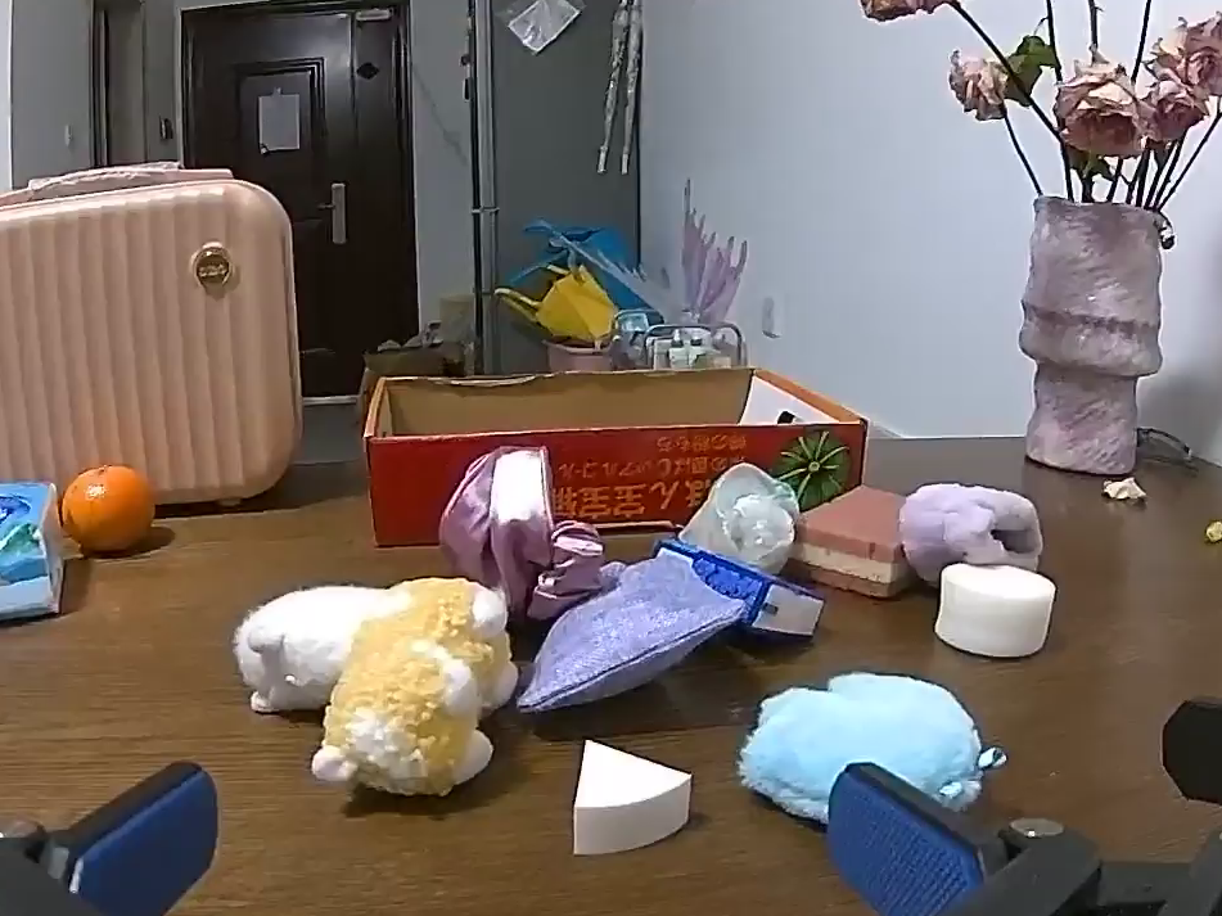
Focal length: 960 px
Would you say the yellow-and-white plush animal @ column 413, row 694 is wider than 4 centimeters?
Answer: yes
Give the depth of the purple knit pouch @ column 627, row 636 relative to the camera. Give it in cm. Just the number.
Answer: 37.5
How far from the camera would you say the pink layered sponge @ column 848, row 542 is, in cm? Just the number.
Answer: 50.9
